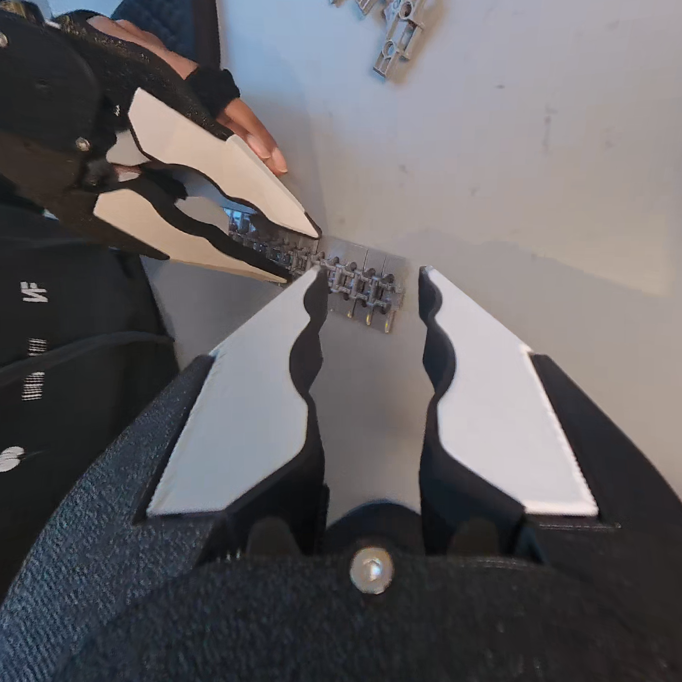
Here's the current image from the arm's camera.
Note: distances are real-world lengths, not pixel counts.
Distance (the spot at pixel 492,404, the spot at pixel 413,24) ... 7.0 inches
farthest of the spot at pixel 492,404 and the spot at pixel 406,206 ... the spot at pixel 406,206
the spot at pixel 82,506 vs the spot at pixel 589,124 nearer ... the spot at pixel 82,506
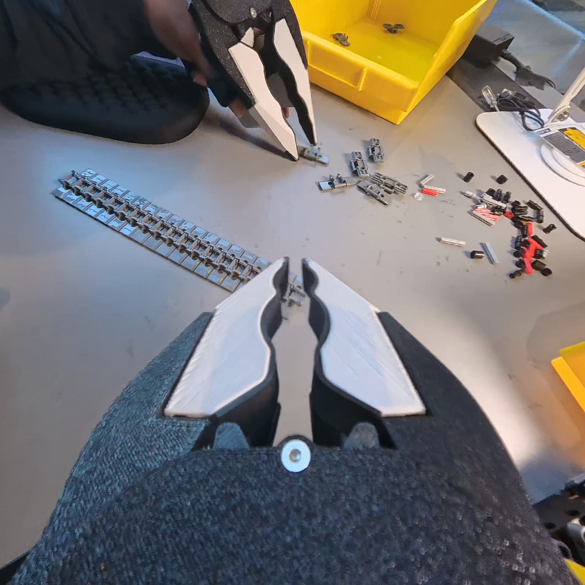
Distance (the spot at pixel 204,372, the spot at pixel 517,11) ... 184.3 inches
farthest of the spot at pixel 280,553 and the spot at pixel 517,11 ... the spot at pixel 517,11
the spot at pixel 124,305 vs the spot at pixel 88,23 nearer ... the spot at pixel 124,305
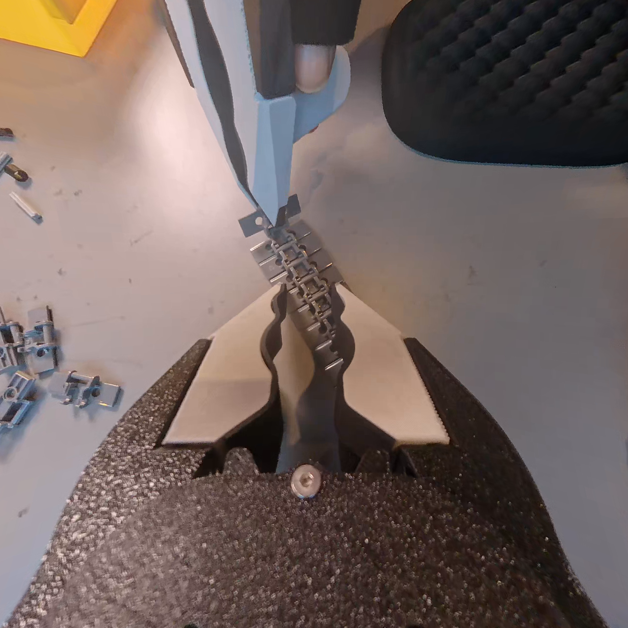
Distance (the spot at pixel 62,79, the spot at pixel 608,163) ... 14.9 inches
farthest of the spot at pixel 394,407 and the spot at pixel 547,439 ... the spot at pixel 547,439
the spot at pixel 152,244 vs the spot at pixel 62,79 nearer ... the spot at pixel 152,244
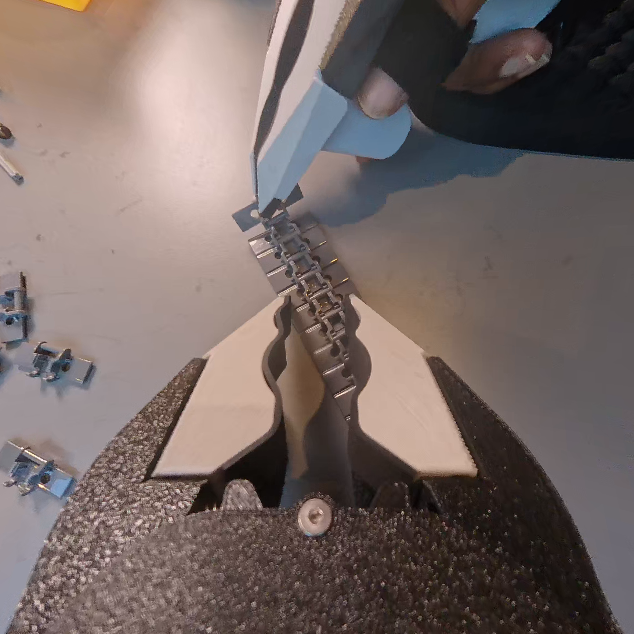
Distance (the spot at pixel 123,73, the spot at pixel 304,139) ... 6.6 inches
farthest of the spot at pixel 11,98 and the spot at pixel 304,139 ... the spot at pixel 11,98
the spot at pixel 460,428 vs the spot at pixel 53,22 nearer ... the spot at pixel 460,428
